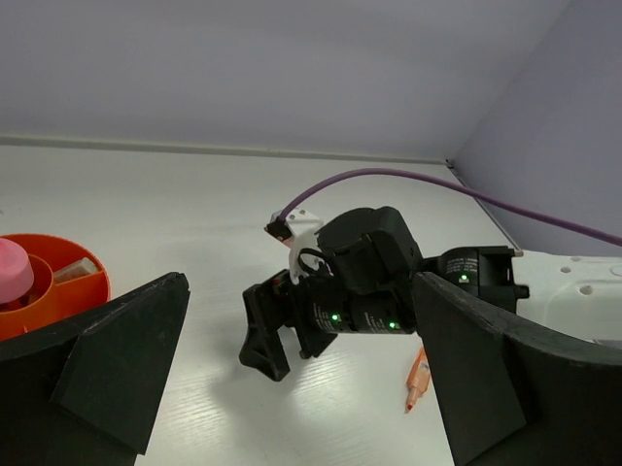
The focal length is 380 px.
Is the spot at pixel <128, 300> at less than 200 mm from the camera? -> Yes
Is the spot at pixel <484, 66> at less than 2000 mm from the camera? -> Yes
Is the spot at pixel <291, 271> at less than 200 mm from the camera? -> No
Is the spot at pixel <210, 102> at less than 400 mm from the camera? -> No
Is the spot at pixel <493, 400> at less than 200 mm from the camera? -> Yes
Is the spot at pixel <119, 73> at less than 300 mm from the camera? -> No
